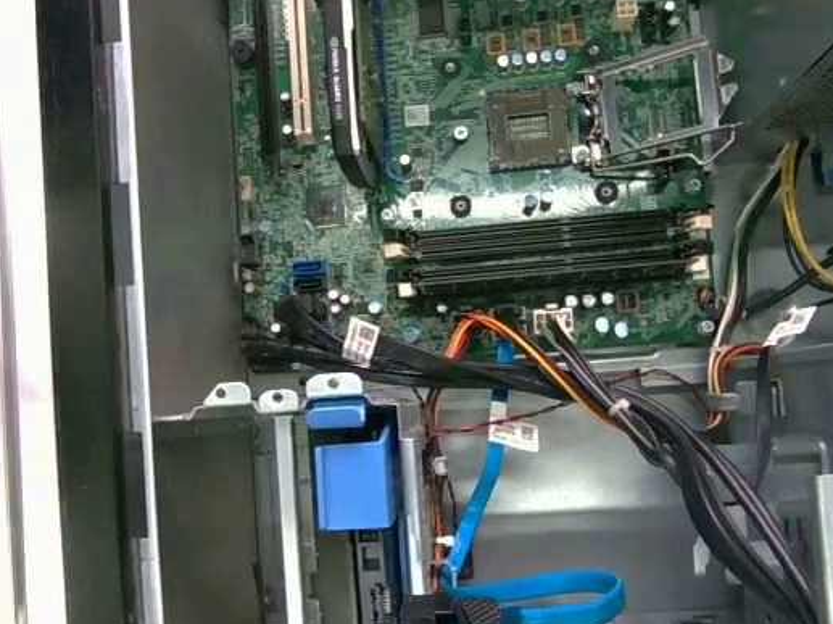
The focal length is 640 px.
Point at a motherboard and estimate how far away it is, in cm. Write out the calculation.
Position in the image: (458, 150)
Edges: (237, 167), (708, 167)
Apparent size = 708 - 237 = 471 px
Actual size ≈ 25.1 cm
Distance from the camera = focal length · actual size / apparent size = 640 · 25.1 / 471 = 34.1 cm
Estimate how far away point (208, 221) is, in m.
0.30
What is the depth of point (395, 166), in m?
0.34
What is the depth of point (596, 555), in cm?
34.7
